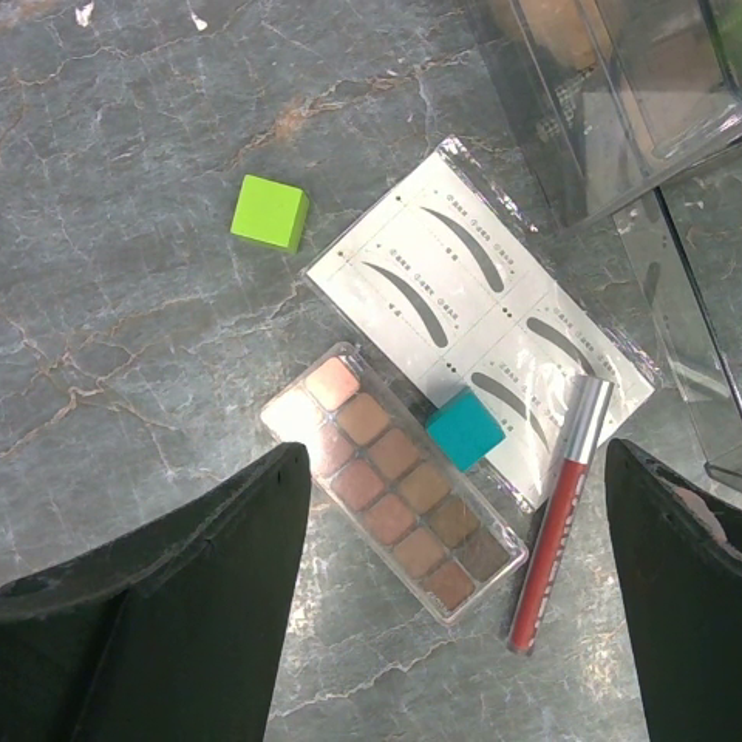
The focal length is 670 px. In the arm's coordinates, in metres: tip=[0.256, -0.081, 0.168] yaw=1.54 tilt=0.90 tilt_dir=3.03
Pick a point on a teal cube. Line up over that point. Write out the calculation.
Teal cube: at (464, 428)
Where the gripper would land: (424, 420)
Offset right in the picture ≈ 0.016 m
Offset up in the picture ≈ -0.004 m
Picture right, in the arm's axes = (cos(yaw), sin(yaw)) = (cos(1.54), sin(1.54)) = (0.031, 1.000)
Picture up, in the arm's axes = (-sin(yaw), cos(yaw)) = (-1.000, 0.031)
Move = offset right × picture right + offset up × picture up = 0.016 × (0.031, 1.000) + (-0.004) × (-1.000, 0.031) = (0.004, 0.016) m
New position = tip + move = (0.256, -0.081) + (0.004, 0.016) = (0.260, -0.065) m
Distance to move = √(0.004² + 0.016²) = 0.016 m
Lined up to begin with (within 0.02 m)? 0.016 < 0.02, so yes
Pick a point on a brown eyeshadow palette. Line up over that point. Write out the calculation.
Brown eyeshadow palette: at (418, 510)
Where the gripper would land: (424, 420)
Offset right in the picture ≈ -0.003 m
Offset up in the picture ≈ -0.042 m
Picture right, in the arm's axes = (cos(yaw), sin(yaw)) = (cos(1.54), sin(1.54)) = (0.031, 1.000)
Picture up, in the arm's axes = (-sin(yaw), cos(yaw)) = (-1.000, 0.031)
Move = offset right × picture right + offset up × picture up = -0.003 × (0.031, 1.000) + (-0.042) × (-1.000, 0.031) = (0.042, -0.004) m
New position = tip + move = (0.256, -0.081) + (0.042, -0.004) = (0.298, -0.085) m
Distance to move = √(0.042² + (-0.004)²) = 0.042 m
Lined up to begin with (within 0.02 m)? 0.042 ≥ 0.02, so no
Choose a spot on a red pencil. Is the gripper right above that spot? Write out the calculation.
Red pencil: at (582, 425)
Where the gripper would land: (424, 420)
Offset right in the picture ≈ 0.072 m
Offset up in the picture ≈ -0.005 m
Picture right, in the arm's axes = (cos(yaw), sin(yaw)) = (cos(1.54), sin(1.54)) = (0.031, 1.000)
Picture up, in the arm's axes = (-sin(yaw), cos(yaw)) = (-1.000, 0.031)
Move = offset right × picture right + offset up × picture up = 0.072 × (0.031, 1.000) + (-0.005) × (-1.000, 0.031) = (0.007, 0.072) m
New position = tip + move = (0.256, -0.081) + (0.007, 0.072) = (0.263, -0.009) m
Distance to move = √(0.007² + 0.072²) = 0.072 m
Lined up (within 0.02 m)? 0.072 ≥ 0.02, so no
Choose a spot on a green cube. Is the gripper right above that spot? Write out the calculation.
Green cube: at (272, 201)
Where the gripper would land: (424, 420)
Offset right in the picture ≈ -0.062 m
Offset up in the picture ≈ 0.090 m
Picture right, in the arm's axes = (cos(yaw), sin(yaw)) = (cos(1.54), sin(1.54)) = (0.031, 1.000)
Picture up, in the arm's axes = (-sin(yaw), cos(yaw)) = (-1.000, 0.031)
Move = offset right × picture right + offset up × picture up = -0.062 × (0.031, 1.000) + 0.090 × (-1.000, 0.031) = (-0.092, -0.059) m
New position = tip + move = (0.256, -0.081) + (-0.092, -0.059) = (0.164, -0.140) m
Distance to move = √((-0.092)² + (-0.059)²) = 0.109 m
Lined up (within 0.02 m)? 0.109 ≥ 0.02, so no
